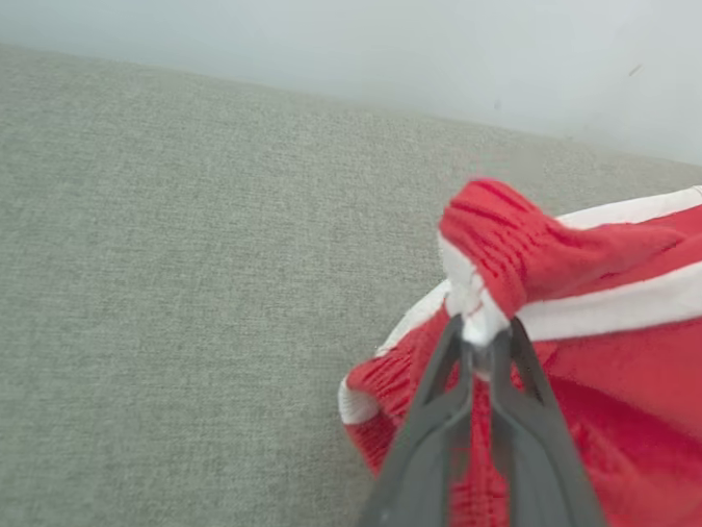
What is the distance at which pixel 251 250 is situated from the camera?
212mm

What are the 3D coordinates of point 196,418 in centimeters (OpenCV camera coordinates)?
(-4.6, 4.7, 16.6)

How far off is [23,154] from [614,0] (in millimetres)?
422

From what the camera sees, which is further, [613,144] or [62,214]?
[613,144]

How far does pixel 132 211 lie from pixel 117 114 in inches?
2.86

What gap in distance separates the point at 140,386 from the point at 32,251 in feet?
0.23

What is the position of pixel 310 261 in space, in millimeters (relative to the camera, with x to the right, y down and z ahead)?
(-15, -1, 211)

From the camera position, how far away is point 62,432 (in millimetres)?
161

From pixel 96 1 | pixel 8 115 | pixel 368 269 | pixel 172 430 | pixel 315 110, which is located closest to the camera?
pixel 172 430

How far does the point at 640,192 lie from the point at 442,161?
137 mm

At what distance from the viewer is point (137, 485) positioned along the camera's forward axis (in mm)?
153

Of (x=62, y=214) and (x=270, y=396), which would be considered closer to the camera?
(x=270, y=396)

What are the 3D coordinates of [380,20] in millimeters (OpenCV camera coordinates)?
(24, -198, 418)

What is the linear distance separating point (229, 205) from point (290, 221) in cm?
2.6

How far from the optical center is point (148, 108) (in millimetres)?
273

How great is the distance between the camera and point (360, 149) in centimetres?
27.4

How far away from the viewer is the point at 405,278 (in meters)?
0.21

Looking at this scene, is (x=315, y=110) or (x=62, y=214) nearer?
(x=62, y=214)

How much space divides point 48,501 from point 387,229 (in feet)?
0.48

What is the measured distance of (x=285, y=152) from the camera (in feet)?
0.85

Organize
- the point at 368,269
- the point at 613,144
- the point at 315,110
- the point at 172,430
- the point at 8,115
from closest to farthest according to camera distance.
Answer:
the point at 172,430, the point at 368,269, the point at 8,115, the point at 315,110, the point at 613,144

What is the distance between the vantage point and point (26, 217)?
0.697ft

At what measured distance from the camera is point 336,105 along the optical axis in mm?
310
